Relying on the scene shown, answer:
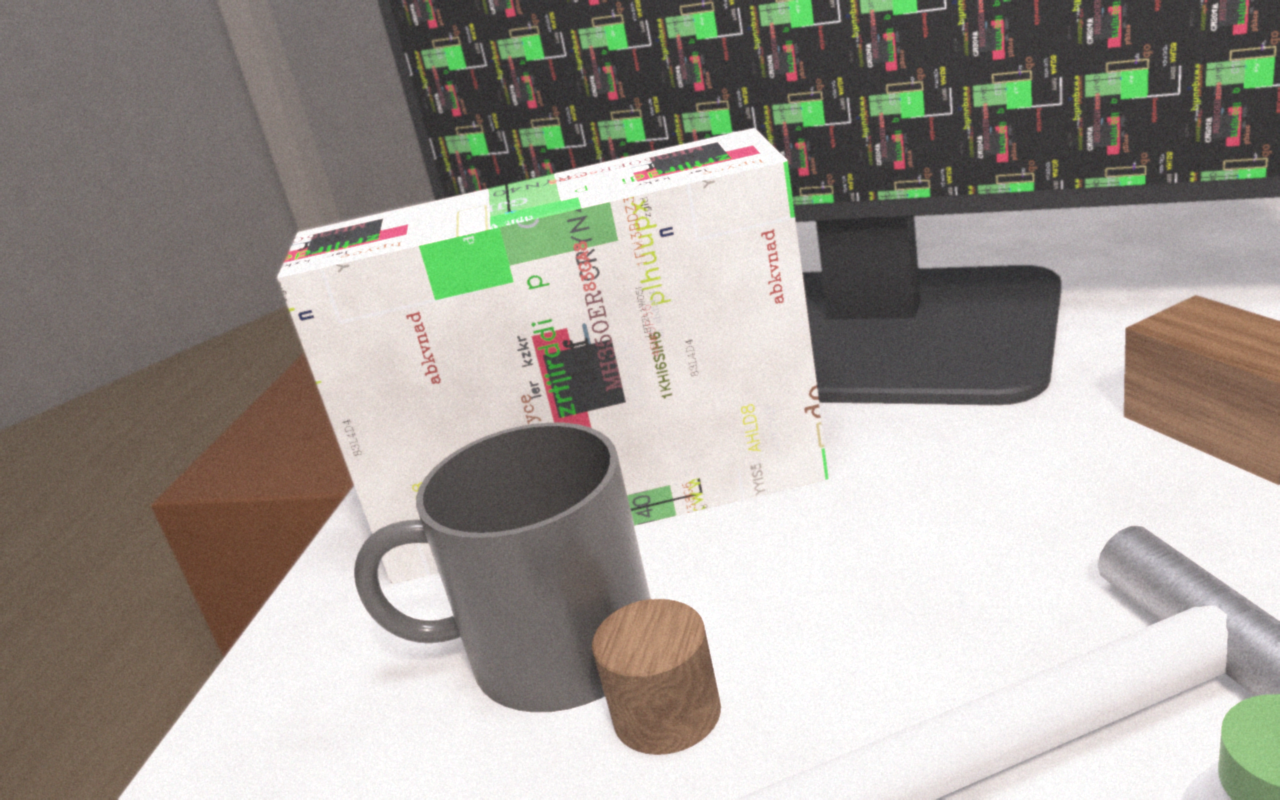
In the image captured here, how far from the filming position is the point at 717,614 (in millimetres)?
487

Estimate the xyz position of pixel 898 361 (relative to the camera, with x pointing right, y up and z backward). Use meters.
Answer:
(0.150, 0.022, -0.637)

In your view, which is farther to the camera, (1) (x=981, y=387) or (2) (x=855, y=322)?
(2) (x=855, y=322)

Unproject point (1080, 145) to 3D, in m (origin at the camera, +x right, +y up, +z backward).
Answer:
(0.235, 0.136, -0.587)

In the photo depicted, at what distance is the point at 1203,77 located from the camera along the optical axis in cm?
55.0

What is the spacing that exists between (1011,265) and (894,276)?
10.2 centimetres

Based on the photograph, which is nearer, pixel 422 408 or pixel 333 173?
pixel 422 408

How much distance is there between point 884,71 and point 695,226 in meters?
0.187

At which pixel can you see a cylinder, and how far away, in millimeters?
[657,676], 401 millimeters

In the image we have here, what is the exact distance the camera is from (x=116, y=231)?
321.1 centimetres

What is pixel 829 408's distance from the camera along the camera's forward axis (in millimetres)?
625

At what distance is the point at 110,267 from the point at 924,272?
10.008 ft

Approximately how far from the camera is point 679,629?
16.49 inches

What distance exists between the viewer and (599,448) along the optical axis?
0.467 m

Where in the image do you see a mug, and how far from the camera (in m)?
[524, 574], 0.419 m

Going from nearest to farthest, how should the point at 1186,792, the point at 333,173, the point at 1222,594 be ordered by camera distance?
the point at 1186,792 → the point at 1222,594 → the point at 333,173

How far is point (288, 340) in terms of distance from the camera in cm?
332.6

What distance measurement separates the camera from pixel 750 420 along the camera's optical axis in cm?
54.0

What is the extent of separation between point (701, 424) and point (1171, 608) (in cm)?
22.1
